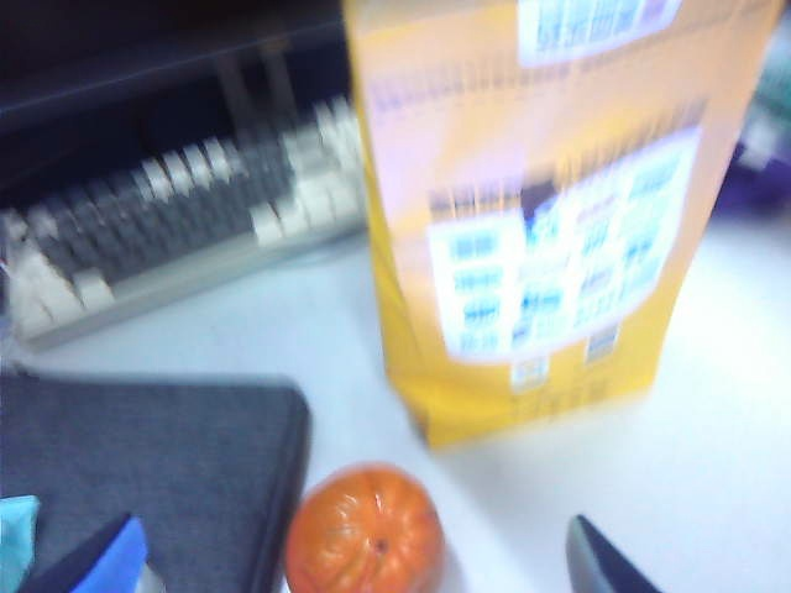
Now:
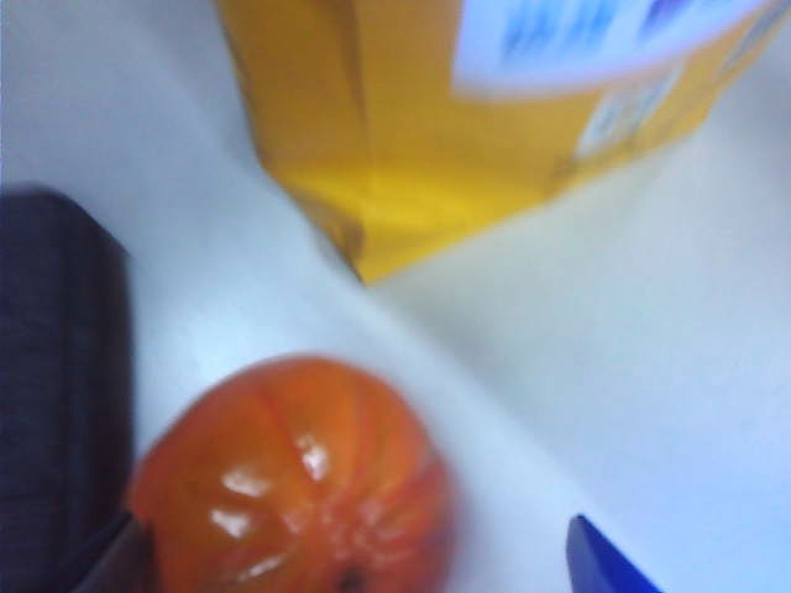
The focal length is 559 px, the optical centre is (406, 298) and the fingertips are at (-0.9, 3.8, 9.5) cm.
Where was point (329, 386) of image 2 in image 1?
[391, 474]
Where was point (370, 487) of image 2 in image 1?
[399, 514]
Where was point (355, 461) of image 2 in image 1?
[395, 502]
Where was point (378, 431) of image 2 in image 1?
[406, 494]
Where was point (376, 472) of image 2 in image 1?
[402, 509]
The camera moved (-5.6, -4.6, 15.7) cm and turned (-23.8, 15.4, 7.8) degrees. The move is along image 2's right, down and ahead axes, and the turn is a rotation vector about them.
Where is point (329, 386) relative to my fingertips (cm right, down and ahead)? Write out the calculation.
Same point in image 1: (391, 474)
Lens distortion: small
Corrected for the turn = (391, 474) rotated by (23.8, -15.4, -7.8) degrees = (247, 248)
Disparity in y = 248 - 386 = -138 px
Pixels from centre = 248 - 298 = -50 px
Depth = (focal length · move down - pixels from centre · move ahead) / disparity = (559 · (-4.6) - (-50) · 15.7) / (-138) = (-2571.4 - (-785)) / (-138) = -1786.4 / (-138) = 12.9 cm
Right of the camera = (x - centre x) · depth / focal length = (329 - 406) · 12.9 / 559 = -1.8 cm
Down from the camera = (y - centre y) · depth / focal length = (386 - 298) · 12.9 / 559 = 2.0 cm
From the fingertips = (right, down, depth) - fingertips = (-1.8, 2.0, 12.9) - (-0.9, 3.8, 9.5) = (-0.9, -1.8, 3.4) cm
Is that point where the fingertips would close? no
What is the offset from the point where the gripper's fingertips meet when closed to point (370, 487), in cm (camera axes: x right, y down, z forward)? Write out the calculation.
Same point in image 1: (399, 514)
Lens distortion: small
Corrected for the turn = (399, 514) rotated by (23.8, -15.4, -7.8) degrees = (262, 284)
Disparity in y = 284 - 487 = -203 px
Pixels from centre = 284 - 298 = -14 px
Depth = (focal length · move down - pixels from centre · move ahead) / disparity = (559 · (-4.6) - (-14) · 15.7) / (-203) = (-2571.4 - (-219.8)) / (-203) = -2351.6 / (-203) = 11.6 cm
Right of the camera = (x - centre x) · depth / focal length = (370 - 406) · 11.6 / 559 = -0.7 cm
Down from the camera = (y - centre y) · depth / focal length = (487 - 298) · 11.6 / 559 = 3.9 cm
From the fingertips = (right, down, depth) - fingertips = (-0.7, 3.9, 11.6) - (-0.9, 3.8, 9.5) = (0.2, 0.1, 2.1) cm
Is that point where the fingertips would close? no
